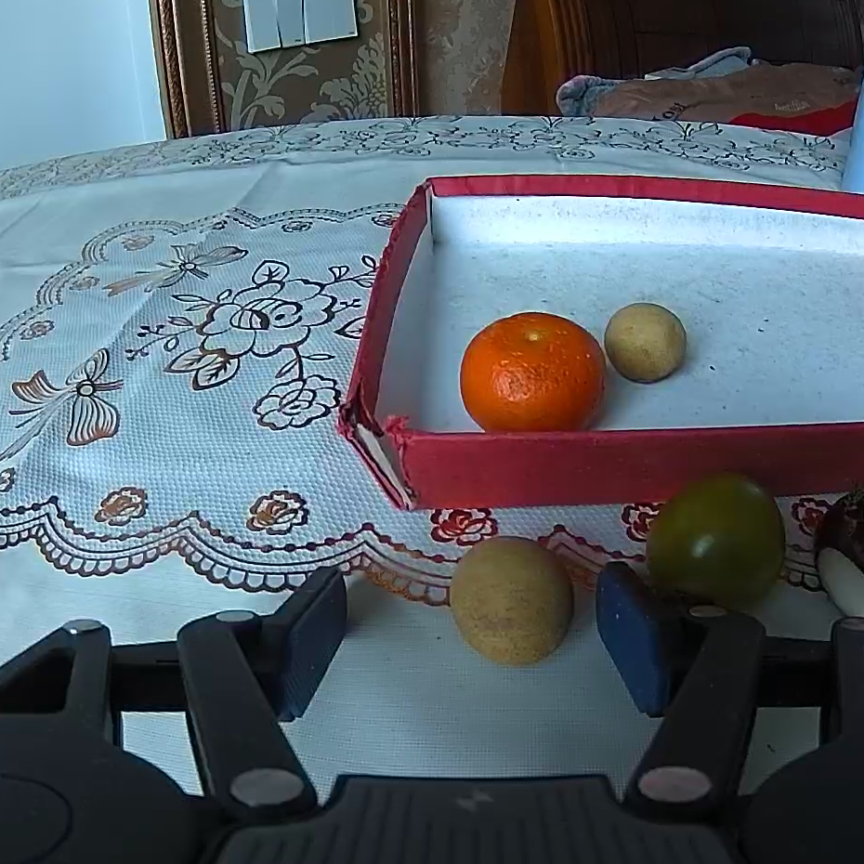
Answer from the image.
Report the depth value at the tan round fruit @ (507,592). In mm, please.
Approximately 144 millimeters
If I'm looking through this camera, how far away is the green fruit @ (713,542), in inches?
Approximately 6 inches
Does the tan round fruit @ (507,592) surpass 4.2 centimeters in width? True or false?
False
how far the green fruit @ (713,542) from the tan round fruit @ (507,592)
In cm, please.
Approximately 5 centimeters
